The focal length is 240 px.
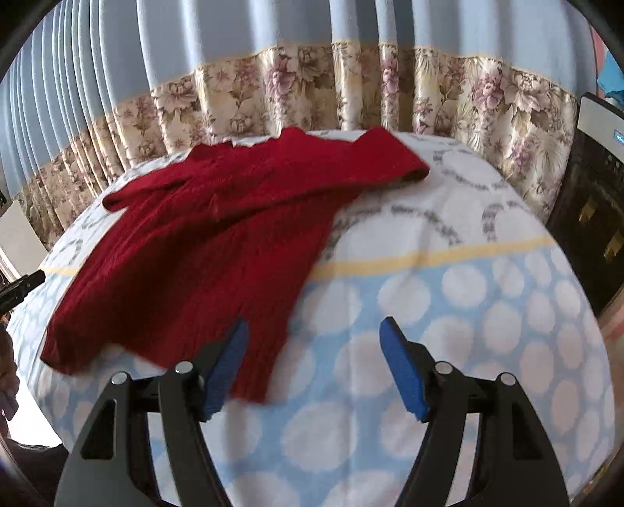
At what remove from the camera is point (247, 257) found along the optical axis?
0.21 meters

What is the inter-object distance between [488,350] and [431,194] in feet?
0.72

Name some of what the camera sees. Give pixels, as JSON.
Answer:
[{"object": "dark cabinet", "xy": [588, 218]}]

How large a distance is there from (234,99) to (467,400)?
82.0 centimetres

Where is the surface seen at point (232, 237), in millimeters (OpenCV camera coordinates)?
(-79, -19, 227)

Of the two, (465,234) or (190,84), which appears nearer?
(465,234)

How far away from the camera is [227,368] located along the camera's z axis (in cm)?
8.4

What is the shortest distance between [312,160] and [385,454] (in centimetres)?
33.5

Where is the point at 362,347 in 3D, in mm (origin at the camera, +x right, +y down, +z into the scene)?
(35, 64, 158)

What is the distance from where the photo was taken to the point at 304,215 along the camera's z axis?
0.808 ft

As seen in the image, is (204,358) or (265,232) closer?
(204,358)

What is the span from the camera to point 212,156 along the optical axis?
435 mm

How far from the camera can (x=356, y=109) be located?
557mm

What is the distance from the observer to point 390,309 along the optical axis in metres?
0.18

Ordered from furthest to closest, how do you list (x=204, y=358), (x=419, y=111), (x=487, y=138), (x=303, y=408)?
1. (x=419, y=111)
2. (x=487, y=138)
3. (x=303, y=408)
4. (x=204, y=358)

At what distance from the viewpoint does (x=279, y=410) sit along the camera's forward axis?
13.0cm

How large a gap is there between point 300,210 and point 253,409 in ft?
0.63

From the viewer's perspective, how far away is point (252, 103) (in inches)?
25.31
